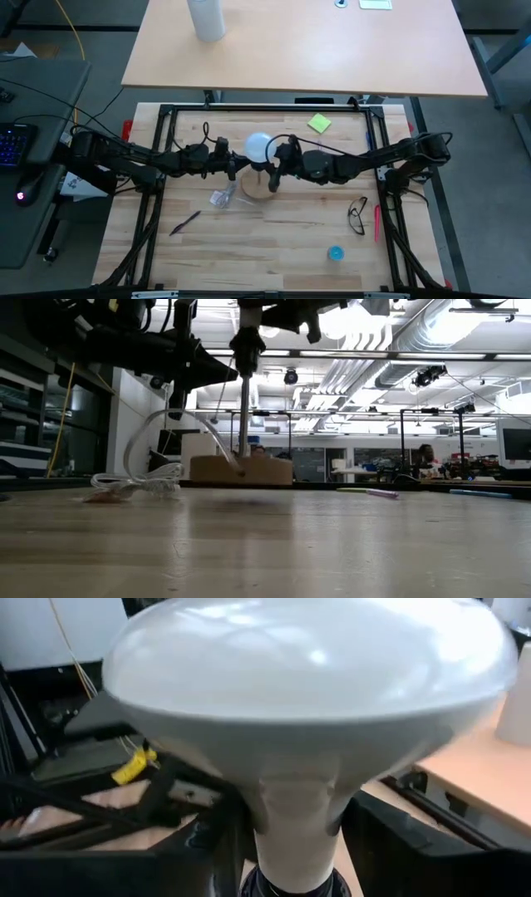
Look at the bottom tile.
Do you know how far the fingertips are from the lightbulb at (307,690), in metres? Round it. -> 0.06 m
